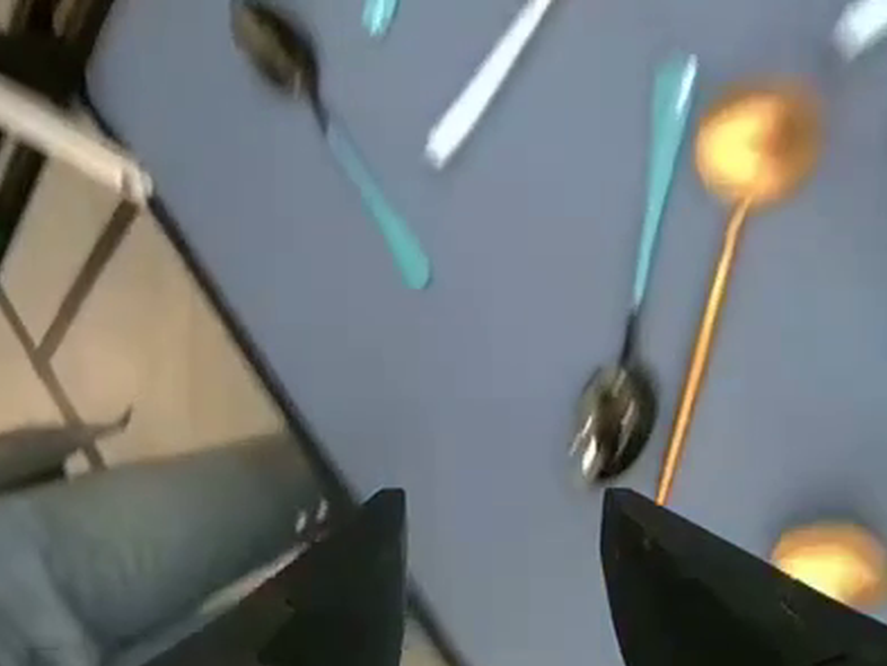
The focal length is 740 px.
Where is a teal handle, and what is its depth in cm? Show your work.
Position in the image: (414, 263)
Edge pixels: (335, 125), (424, 285)
Size in the image = √((424 − 335)² + (285 − 125)²) = 183 px
Real size ≈ 11.1 cm
Distance from the camera = focal length × real size ÷ size in the image = 740 × 11.1 ÷ 183 = 44.9 cm
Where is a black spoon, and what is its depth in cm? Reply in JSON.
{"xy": [278, 46], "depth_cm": 42.4}
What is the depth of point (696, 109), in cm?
32.8
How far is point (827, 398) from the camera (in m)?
0.33
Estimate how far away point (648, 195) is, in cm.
34.9
